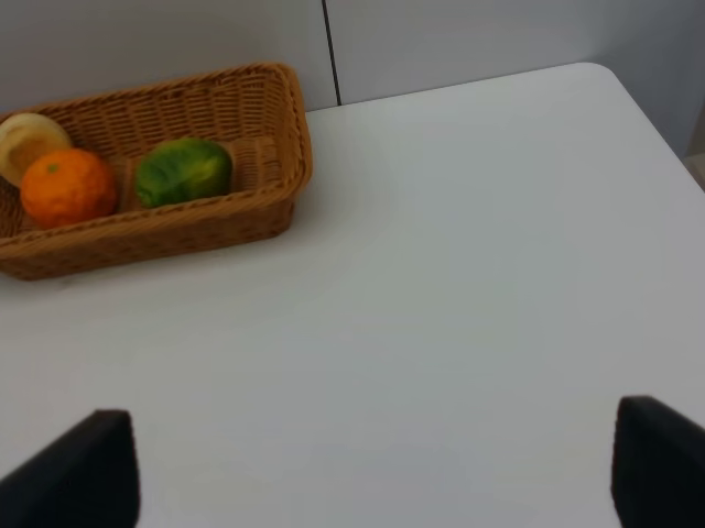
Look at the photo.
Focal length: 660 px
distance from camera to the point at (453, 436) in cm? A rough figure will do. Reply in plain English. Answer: Along the camera's viewing axis, the point at (453, 436) is 41 cm out.
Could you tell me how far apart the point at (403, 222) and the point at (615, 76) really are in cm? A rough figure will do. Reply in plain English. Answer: The distance separating the point at (403, 222) and the point at (615, 76) is roughly 29 cm.
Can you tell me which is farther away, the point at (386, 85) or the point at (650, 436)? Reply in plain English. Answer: Of the two, the point at (386, 85) and the point at (650, 436), the farther is the point at (386, 85).
